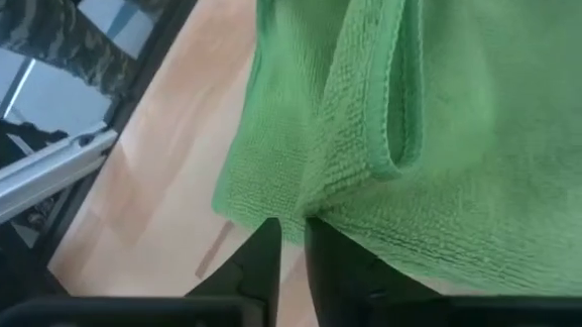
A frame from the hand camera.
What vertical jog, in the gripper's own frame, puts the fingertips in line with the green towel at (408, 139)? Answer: Go 27 millimeters up.
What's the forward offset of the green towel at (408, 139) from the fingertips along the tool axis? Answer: 15 millimeters along the approach axis.
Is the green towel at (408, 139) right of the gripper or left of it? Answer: Right, that's it.
